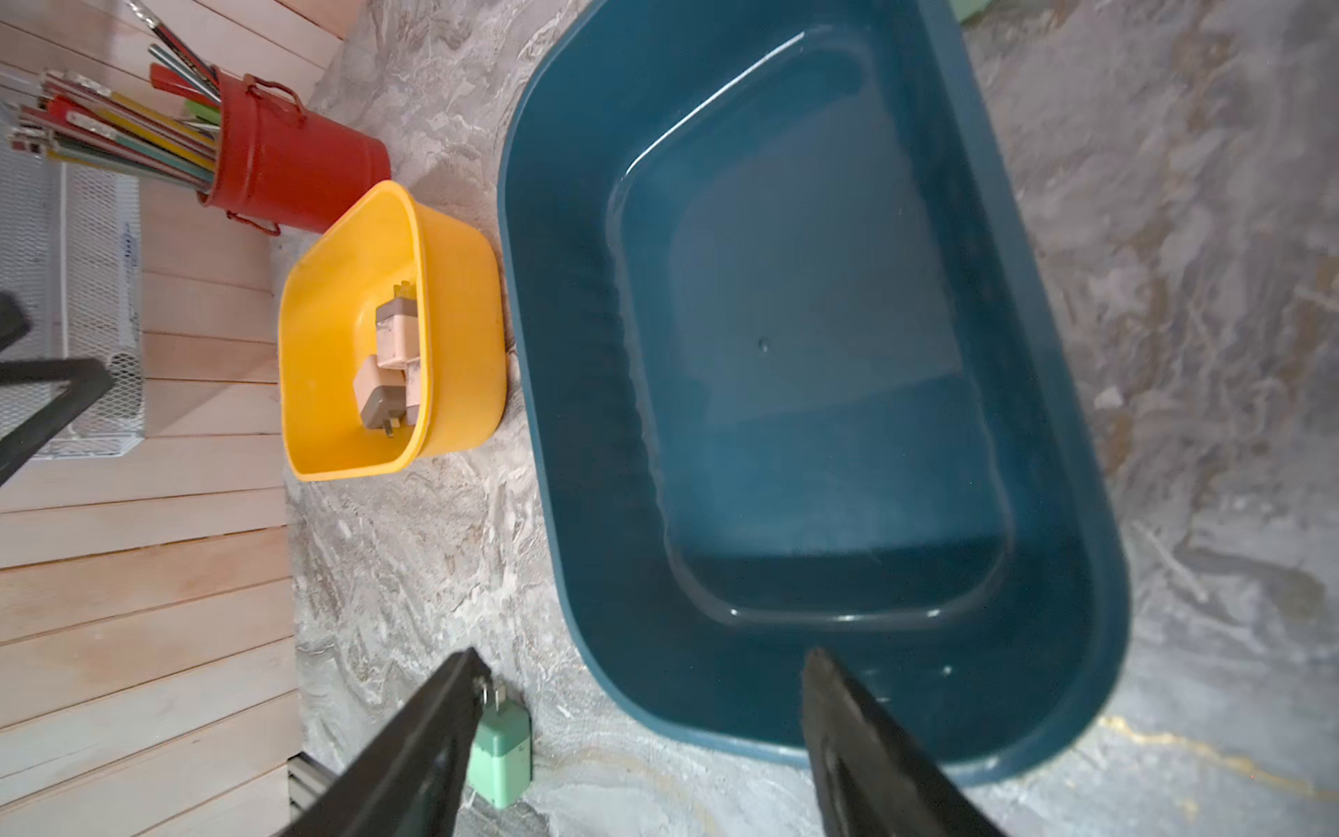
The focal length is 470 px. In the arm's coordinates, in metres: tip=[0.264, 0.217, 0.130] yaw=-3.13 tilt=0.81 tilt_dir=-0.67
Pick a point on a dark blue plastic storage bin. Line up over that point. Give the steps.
Dark blue plastic storage bin: pixel (816, 463)
Spot straight below the gripper: (834, 553)
Gap right in the image ≈ -0.007 m
Gap up in the image ≈ 0.033 m
Image right, in the arm's axes = (cos(yaw), sin(yaw)) = (cos(-3.13), sin(-3.13)) = (-1.000, -0.012)
Image up, in the arm's axes = (-sin(yaw), cos(yaw)) = (0.012, -1.000)
Move = gap right × image right + gap up × image up = -0.007 × (-1.000, -0.012) + 0.033 × (0.012, -1.000) = (0.007, -0.033) m
Goal = tip + move = (0.264, 0.217) + (0.007, -0.033) = (0.271, 0.184) m
Length of the move = √(0.007² + (-0.033)²) = 0.034 m
Lined up before the move (within 0.02 m)? 0.034 ≥ 0.02, so no
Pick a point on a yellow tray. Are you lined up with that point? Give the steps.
Yellow tray: pixel (392, 242)
Spot straight below the gripper: (834, 553)
Gap right in the image ≈ -0.303 m
Gap up in the image ≈ 0.168 m
Image right, in the arm's axes = (cos(yaw), sin(yaw)) = (cos(-3.13), sin(-3.13)) = (-1.000, -0.012)
Image up, in the arm's axes = (-sin(yaw), cos(yaw)) = (0.012, -1.000)
Move = gap right × image right + gap up × image up = -0.303 × (-1.000, -0.012) + 0.168 × (0.012, -1.000) = (0.305, -0.164) m
Goal = tip + move = (0.264, 0.217) + (0.305, -0.164) = (0.569, 0.053) m
Length of the move = √(0.305² + (-0.164)²) = 0.346 m
Lined up (within 0.02 m)? 0.346 ≥ 0.02, so no
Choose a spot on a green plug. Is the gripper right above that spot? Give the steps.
Green plug: pixel (499, 754)
Spot straight below the gripper: (834, 553)
Gap right in the image ≈ -0.186 m
Gap up in the image ≈ -0.141 m
Image right, in the arm's axes = (cos(yaw), sin(yaw)) = (cos(-3.13), sin(-3.13)) = (-1.000, -0.012)
Image up, in the arm's axes = (-sin(yaw), cos(yaw)) = (0.012, -1.000)
Move = gap right × image right + gap up × image up = -0.186 × (-1.000, -0.012) + (-0.141) × (0.012, -1.000) = (0.184, 0.143) m
Goal = tip + move = (0.264, 0.217) + (0.184, 0.143) = (0.448, 0.360) m
Length of the move = √(0.184² + 0.143²) = 0.233 m
Lined up (within 0.02 m)? 0.233 ≥ 0.02, so no
